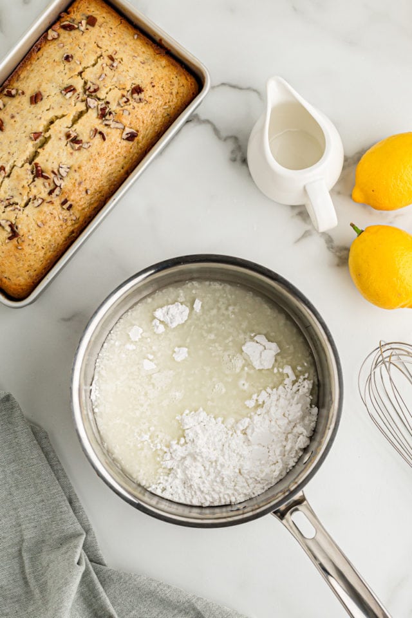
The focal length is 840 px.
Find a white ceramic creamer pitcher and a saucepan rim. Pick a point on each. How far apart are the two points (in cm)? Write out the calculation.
White ceramic creamer pitcher: at (296, 153), depth ≈ 65.0 cm
Saucepan rim: at (167, 505), depth ≈ 62.7 cm
Offset across the image ≈ 28.4 cm
Depth offset = 65.0 - 62.7 = 2.3 cm
Straight-line distance = sqrt(offset across the image^2 + depth offset^2) = sqrt(28.4^2 + 2.3^2) = 28.5 cm
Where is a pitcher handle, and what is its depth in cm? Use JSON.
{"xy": [320, 205], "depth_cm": 61.3}
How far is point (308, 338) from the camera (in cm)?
63.7
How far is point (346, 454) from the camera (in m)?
0.669
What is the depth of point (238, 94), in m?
0.670
